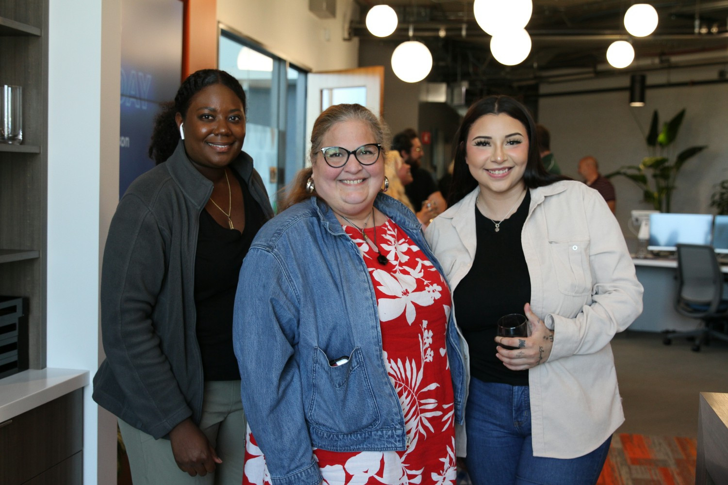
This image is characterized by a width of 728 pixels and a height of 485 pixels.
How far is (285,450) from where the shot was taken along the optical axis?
1.44m

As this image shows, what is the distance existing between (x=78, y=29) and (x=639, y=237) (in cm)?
652

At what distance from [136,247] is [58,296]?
748mm

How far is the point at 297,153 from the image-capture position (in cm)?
709

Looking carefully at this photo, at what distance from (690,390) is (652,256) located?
2360 mm

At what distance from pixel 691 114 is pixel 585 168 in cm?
490

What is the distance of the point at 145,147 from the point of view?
361 centimetres

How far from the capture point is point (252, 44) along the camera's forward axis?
557cm

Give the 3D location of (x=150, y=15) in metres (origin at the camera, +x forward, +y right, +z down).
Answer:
(3.63, -1.24, -1.32)

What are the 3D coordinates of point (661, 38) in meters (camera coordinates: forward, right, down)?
(8.30, 3.95, -2.71)

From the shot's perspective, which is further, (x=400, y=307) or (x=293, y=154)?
(x=293, y=154)

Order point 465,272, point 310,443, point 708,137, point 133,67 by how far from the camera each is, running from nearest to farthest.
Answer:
point 310,443
point 465,272
point 133,67
point 708,137

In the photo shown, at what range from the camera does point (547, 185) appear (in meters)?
1.90

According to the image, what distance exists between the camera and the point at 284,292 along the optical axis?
4.82ft

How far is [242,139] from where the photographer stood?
1903 millimetres

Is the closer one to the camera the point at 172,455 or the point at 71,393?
the point at 172,455

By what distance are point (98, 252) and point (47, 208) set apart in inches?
9.5

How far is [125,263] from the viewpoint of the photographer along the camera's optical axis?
158cm

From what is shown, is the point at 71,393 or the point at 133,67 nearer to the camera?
the point at 71,393

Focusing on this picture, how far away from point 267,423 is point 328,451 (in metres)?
0.17

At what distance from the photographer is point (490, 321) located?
5.98 feet

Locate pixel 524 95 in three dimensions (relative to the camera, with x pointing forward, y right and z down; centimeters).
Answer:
(1336, 343, -314)

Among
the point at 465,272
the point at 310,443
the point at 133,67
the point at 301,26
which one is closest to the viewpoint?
the point at 310,443
